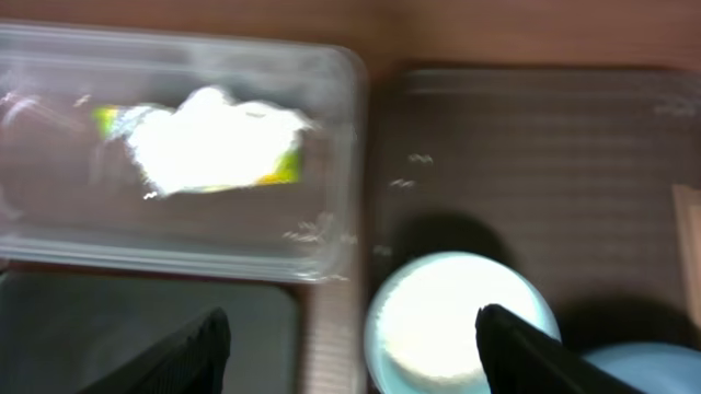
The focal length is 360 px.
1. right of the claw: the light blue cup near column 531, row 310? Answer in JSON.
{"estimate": true}
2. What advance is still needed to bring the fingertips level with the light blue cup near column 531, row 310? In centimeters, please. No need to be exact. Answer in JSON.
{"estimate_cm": 11}
